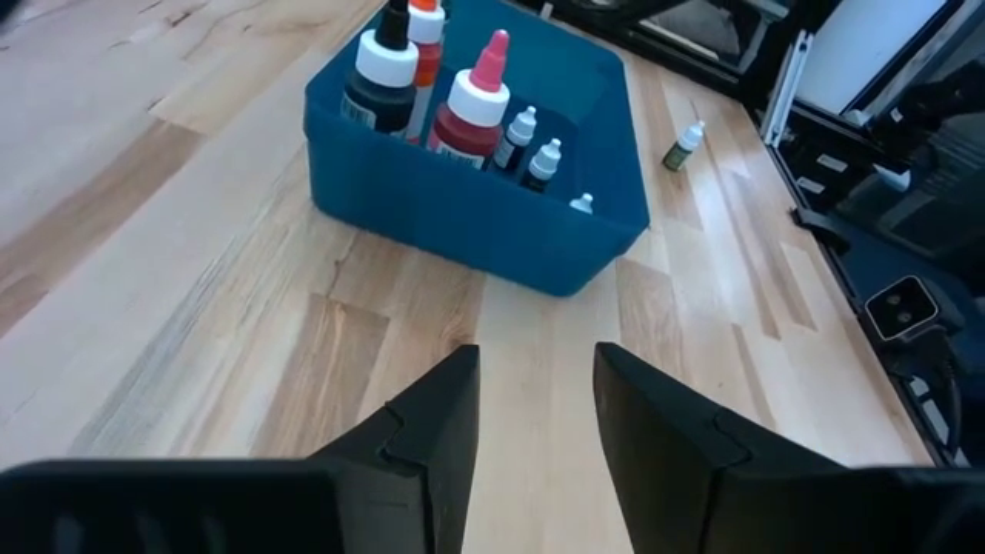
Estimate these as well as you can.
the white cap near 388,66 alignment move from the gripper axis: 60mm left; 70mm up.
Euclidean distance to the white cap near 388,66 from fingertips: 178mm.
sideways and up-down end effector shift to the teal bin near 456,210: 32mm left; 1mm up.
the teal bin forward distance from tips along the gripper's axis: 164mm.
